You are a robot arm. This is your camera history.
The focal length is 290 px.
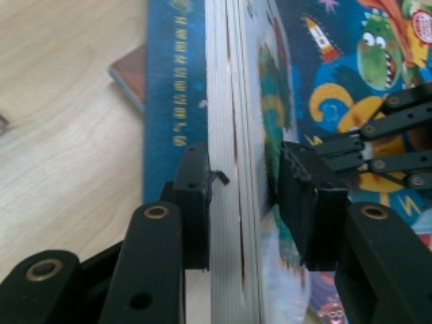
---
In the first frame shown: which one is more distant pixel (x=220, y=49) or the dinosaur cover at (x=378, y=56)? The dinosaur cover at (x=378, y=56).
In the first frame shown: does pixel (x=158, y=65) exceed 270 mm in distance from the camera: No.
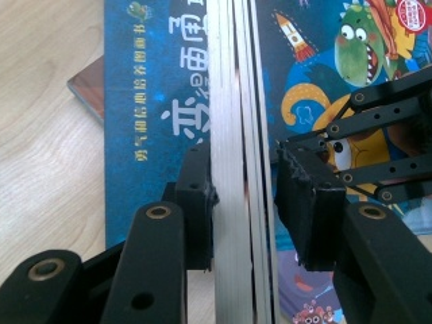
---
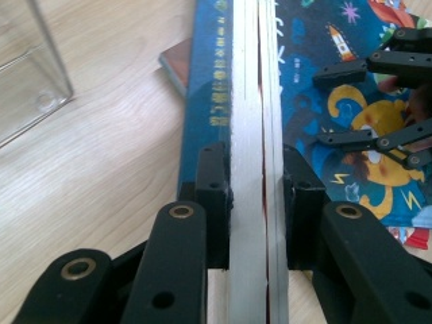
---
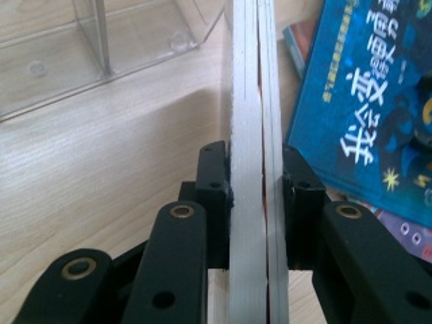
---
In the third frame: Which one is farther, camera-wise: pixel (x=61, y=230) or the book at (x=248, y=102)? Pixel (x=61, y=230).
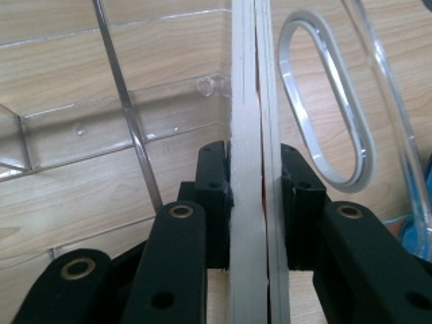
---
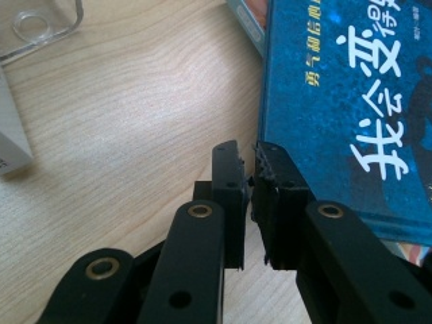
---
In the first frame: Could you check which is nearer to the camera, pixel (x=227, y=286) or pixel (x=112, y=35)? Pixel (x=227, y=286).
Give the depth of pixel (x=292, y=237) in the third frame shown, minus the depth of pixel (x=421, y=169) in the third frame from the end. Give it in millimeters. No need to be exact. -172 mm.
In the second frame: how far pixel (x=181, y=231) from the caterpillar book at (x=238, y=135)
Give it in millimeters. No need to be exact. About 39 mm.
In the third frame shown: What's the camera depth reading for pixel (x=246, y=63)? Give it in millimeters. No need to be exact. About 102 mm.
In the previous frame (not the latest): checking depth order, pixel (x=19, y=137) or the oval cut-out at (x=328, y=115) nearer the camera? Pixel (x=19, y=137).
